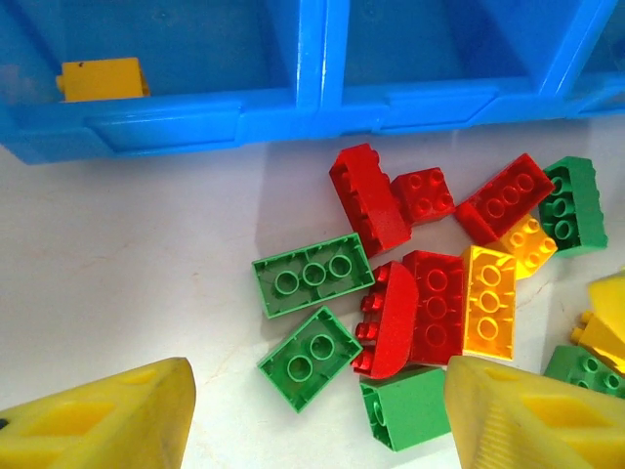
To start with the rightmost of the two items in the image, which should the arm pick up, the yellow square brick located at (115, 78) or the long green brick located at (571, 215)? The long green brick
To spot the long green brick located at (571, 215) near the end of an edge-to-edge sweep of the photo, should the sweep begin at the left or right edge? Left
